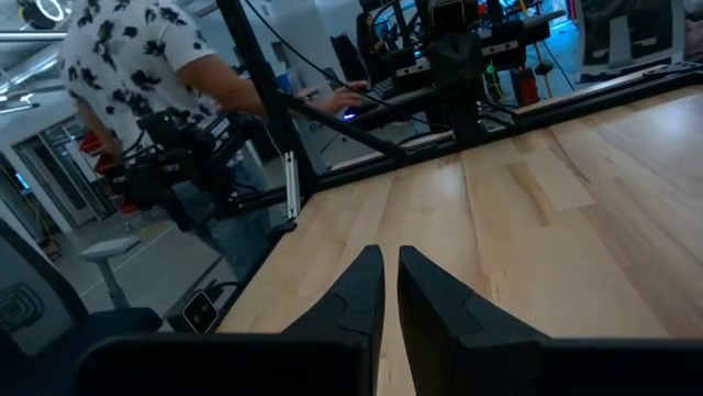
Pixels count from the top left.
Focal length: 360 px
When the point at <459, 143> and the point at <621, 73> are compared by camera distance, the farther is the point at <621, 73>.
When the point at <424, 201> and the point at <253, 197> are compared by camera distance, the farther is the point at <253, 197>.
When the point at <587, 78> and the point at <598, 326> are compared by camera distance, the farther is the point at <587, 78>.
